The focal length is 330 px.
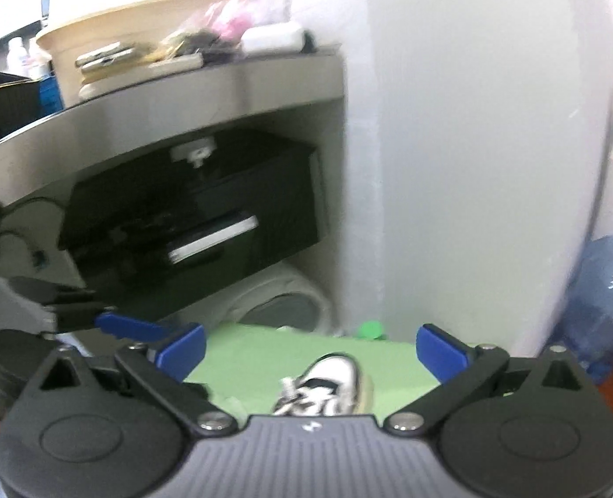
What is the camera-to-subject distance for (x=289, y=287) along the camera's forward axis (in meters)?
0.680

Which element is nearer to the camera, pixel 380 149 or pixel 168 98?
pixel 168 98

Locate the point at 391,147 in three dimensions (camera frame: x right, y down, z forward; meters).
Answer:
(0.123, -0.147, 0.446)

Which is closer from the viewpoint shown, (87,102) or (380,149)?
(87,102)

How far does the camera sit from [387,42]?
1.191 ft

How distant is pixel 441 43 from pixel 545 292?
13.68 inches

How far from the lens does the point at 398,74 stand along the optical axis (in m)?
0.376

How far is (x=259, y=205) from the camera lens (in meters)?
0.552

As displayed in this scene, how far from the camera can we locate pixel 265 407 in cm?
43.7

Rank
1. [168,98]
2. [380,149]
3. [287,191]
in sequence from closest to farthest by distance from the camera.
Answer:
[168,98] → [380,149] → [287,191]

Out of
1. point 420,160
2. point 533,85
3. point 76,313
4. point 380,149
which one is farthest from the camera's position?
point 380,149

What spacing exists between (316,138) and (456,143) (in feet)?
0.980

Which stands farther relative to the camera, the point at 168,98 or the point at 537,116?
the point at 168,98

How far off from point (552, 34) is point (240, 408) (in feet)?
1.985

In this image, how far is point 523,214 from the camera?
310 mm

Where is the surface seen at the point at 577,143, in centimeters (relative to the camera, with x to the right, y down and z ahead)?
(26.4, -10.3, 22.5)

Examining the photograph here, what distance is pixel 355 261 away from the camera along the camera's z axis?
642 mm

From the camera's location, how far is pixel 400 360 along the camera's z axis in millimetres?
475

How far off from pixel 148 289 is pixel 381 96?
1.520 ft

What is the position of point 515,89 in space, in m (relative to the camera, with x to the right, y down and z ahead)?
(0.215, -0.163, 0.256)

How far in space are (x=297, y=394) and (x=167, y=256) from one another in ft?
0.954

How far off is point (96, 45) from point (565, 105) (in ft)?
2.150

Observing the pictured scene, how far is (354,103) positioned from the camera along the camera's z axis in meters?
0.470
